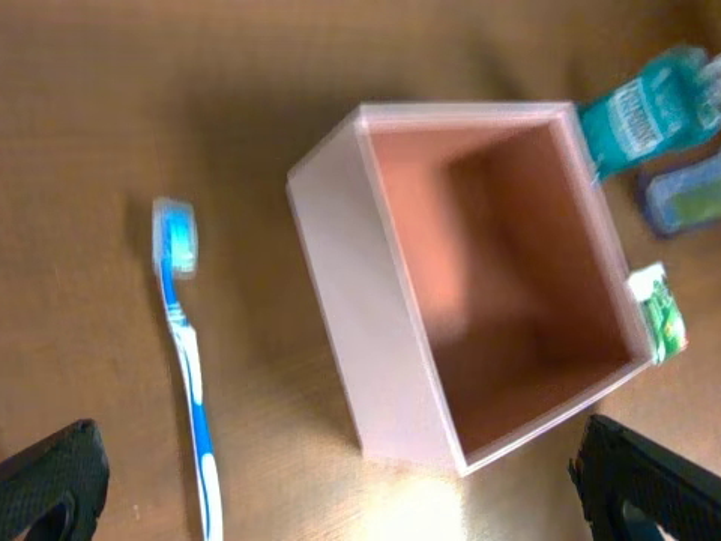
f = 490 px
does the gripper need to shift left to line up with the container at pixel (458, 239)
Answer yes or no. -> No.
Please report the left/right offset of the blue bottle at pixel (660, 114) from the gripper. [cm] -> 26.2 cm to the right.
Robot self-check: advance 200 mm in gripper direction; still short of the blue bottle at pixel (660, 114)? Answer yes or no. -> Yes.
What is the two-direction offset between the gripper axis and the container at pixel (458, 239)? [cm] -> 9.2 cm to the right and 7.9 cm down.
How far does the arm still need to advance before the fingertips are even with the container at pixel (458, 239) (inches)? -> 11.7 in.
